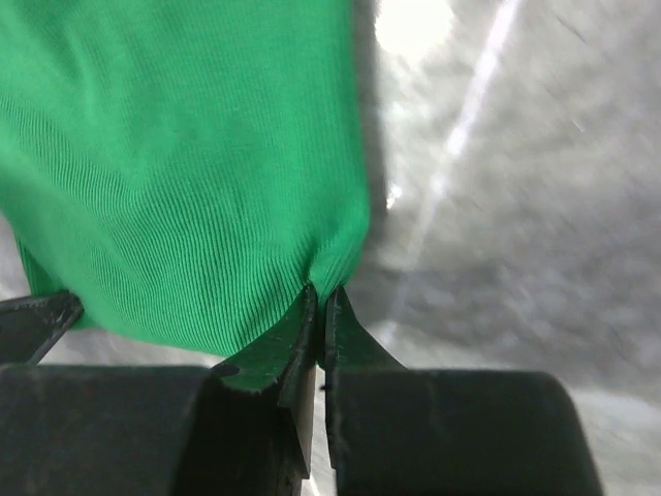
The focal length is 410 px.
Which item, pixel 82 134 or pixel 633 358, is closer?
pixel 633 358

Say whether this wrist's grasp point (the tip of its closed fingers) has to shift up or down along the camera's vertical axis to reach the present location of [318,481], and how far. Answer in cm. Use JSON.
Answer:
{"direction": "down", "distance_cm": 10.2}

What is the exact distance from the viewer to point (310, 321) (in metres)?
0.107

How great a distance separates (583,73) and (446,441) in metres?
0.102

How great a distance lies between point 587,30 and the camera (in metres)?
0.094

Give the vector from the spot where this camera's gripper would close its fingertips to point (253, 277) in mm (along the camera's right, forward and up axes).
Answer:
(-26, 0, 7)

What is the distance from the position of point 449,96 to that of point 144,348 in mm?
206

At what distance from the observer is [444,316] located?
0.457ft

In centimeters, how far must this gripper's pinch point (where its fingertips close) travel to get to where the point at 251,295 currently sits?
2.7

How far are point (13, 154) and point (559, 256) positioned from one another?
8.97 inches

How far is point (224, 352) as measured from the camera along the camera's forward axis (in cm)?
16.9

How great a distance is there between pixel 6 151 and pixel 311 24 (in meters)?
0.164

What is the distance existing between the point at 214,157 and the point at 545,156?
4.10 inches

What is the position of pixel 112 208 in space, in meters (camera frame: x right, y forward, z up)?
(-0.092, 0.163, 0.015)

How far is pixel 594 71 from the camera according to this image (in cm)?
9.6

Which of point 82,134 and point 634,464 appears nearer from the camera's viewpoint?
point 634,464

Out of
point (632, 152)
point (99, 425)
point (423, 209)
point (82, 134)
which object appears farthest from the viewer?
point (82, 134)

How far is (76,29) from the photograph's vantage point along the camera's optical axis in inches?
5.76

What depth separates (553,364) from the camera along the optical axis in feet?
0.425

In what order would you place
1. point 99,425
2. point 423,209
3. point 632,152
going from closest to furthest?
1. point 99,425
2. point 632,152
3. point 423,209

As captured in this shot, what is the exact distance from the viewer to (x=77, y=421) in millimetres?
31

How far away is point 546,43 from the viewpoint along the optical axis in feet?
0.321

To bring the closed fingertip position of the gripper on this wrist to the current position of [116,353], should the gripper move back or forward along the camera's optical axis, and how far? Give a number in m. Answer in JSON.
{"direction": "forward", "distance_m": 0.091}

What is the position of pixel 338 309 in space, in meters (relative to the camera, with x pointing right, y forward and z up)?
(0.000, 0.117, -0.018)

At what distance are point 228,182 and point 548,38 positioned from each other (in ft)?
0.342

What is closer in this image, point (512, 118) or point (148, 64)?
point (512, 118)

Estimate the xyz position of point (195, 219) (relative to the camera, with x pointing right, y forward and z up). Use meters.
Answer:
(-0.053, 0.150, 0.010)
